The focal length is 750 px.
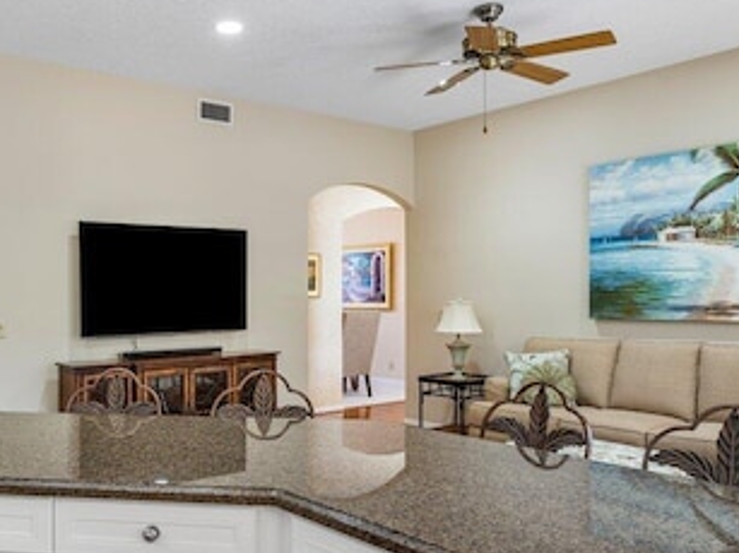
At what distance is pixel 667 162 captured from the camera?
213 inches

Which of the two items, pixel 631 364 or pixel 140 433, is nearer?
pixel 140 433

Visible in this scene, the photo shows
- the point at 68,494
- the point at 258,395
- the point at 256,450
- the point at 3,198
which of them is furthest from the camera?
the point at 3,198

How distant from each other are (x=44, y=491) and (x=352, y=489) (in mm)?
701

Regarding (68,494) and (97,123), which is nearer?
(68,494)

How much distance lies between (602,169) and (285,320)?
2.57 m

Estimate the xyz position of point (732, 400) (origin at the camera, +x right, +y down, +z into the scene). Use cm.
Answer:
(215, 76, 491)

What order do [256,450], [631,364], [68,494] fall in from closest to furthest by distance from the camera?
[68,494] → [256,450] → [631,364]

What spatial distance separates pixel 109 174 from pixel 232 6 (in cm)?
162

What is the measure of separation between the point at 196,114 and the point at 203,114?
2.3 inches

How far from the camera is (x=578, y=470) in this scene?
1.90 metres

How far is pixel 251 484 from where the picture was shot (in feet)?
5.37

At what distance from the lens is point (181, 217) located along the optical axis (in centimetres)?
529

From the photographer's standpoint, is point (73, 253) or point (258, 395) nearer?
point (258, 395)

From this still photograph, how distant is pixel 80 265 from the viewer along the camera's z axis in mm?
4678

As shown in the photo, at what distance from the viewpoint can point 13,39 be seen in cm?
414

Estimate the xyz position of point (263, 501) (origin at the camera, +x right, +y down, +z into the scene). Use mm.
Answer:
(-234, 492, 1596)

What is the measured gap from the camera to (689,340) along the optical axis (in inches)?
211

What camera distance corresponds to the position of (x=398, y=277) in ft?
34.3

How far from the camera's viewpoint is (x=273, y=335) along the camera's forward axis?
19.2 feet

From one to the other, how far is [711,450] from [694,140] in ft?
6.89

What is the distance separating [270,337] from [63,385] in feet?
5.84

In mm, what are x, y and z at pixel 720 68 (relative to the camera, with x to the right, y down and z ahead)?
(2172, -1307, 5212)
